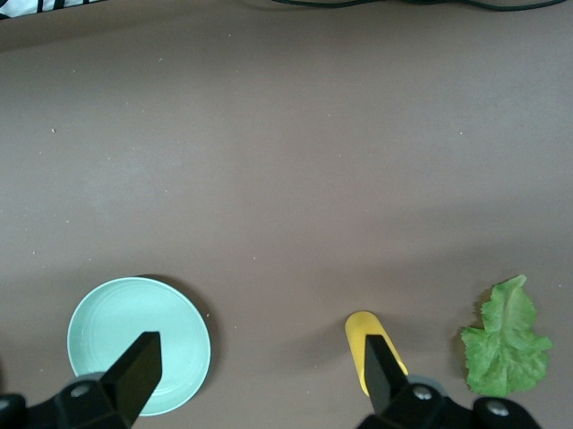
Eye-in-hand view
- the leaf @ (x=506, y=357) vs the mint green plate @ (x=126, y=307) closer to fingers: mint green plate
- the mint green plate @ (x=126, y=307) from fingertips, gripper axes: left: 8.4 inches, then down: 4.1 inches, then forward: 12.2 inches
